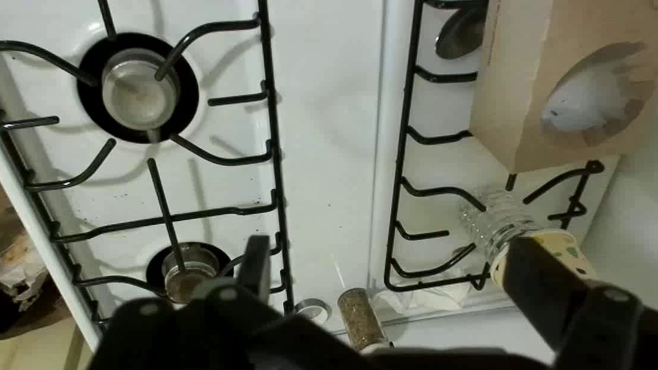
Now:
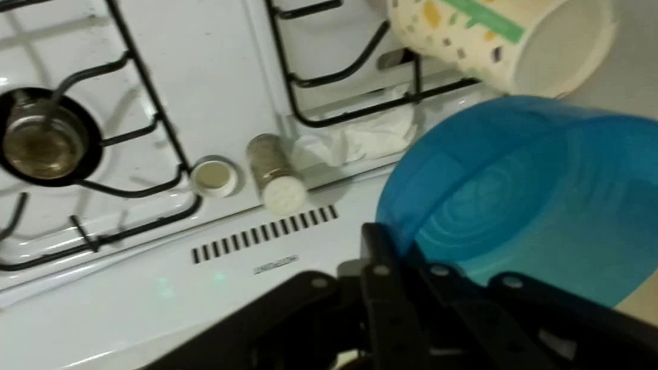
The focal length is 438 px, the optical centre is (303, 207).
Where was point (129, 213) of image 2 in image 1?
hidden
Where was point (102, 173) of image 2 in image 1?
hidden
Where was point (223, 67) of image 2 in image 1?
[342, 246]
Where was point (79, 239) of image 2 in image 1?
hidden
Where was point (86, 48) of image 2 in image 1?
[245, 221]
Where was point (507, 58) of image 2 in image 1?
hidden
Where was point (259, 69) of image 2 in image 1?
[367, 249]
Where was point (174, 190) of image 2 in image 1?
hidden
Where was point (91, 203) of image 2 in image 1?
hidden
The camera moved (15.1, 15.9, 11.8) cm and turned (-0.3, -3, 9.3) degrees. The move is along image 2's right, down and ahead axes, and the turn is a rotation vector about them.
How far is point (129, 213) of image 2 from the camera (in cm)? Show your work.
Same point in image 1: hidden, so can't triangulate
Depth by eye ≈ 46.6 cm
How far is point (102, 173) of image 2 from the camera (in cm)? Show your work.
Same point in image 1: hidden, so can't triangulate
Depth by eye ≈ 44.4 cm
